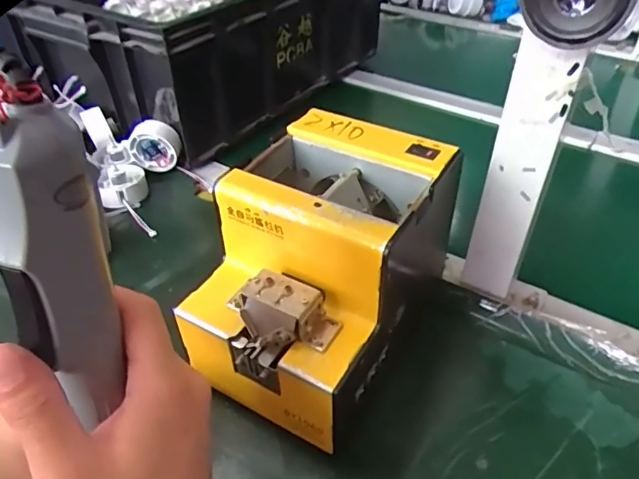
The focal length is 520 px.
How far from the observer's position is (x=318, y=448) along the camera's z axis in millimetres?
344

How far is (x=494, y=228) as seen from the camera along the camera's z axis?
0.401m

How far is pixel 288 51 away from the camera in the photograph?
70.0 centimetres

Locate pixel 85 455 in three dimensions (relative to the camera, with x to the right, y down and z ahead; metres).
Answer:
(-0.091, 0.084, 0.205)

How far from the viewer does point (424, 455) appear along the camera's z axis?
0.343m

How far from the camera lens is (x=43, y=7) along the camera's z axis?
56.8 cm

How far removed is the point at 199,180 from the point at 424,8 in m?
0.752

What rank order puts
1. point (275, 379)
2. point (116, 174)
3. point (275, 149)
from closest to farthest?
point (275, 379) → point (275, 149) → point (116, 174)

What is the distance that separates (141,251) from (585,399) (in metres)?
0.408

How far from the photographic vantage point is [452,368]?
390 mm

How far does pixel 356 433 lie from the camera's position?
1.148 ft

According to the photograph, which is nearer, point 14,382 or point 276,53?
point 14,382

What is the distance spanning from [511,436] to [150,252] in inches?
13.98

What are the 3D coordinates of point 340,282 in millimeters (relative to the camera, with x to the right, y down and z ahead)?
(13, 26, 321)

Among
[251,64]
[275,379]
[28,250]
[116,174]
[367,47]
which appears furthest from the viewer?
[367,47]

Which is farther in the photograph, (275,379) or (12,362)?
(275,379)

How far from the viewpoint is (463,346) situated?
406mm

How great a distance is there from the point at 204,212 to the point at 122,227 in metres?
0.089

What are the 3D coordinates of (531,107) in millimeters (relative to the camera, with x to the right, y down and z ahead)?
(138, -86, 336)

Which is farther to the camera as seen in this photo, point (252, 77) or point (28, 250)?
point (252, 77)

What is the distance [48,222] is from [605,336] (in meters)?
0.386

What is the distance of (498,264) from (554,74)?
156 mm

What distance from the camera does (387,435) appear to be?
351 mm
